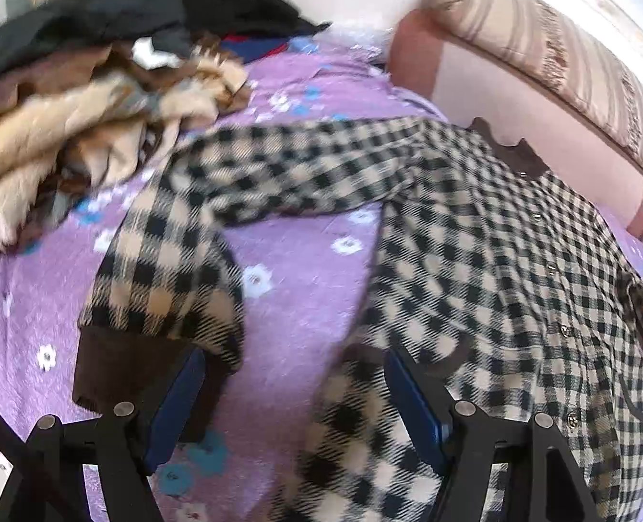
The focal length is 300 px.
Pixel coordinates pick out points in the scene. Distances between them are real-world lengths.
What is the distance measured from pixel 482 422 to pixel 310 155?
23.8 cm

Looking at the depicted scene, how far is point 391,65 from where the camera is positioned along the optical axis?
498mm

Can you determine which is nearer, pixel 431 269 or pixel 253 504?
pixel 253 504

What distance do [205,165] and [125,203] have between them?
0.290 ft

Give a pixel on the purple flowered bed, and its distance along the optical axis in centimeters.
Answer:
(298, 295), 19.2 centimeters

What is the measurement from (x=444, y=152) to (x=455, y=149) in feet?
0.103

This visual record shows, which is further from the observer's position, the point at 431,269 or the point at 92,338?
the point at 431,269

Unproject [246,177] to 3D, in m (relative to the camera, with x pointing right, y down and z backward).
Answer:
(-0.056, -0.063, -0.212)

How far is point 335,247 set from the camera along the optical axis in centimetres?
22.5

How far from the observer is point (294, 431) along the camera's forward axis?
0.139 meters

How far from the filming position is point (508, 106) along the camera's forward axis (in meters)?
0.439

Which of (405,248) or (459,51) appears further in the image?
(459,51)

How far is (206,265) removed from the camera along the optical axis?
158mm

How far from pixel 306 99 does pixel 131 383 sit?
0.409 m

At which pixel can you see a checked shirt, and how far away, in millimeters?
[480, 257], 227 millimeters

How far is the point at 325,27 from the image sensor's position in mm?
581

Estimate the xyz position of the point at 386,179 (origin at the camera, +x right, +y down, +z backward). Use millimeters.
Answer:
(57, -70, -244)

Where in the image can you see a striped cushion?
(552, 61)

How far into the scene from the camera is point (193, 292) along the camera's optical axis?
0.150m

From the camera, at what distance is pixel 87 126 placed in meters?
0.151
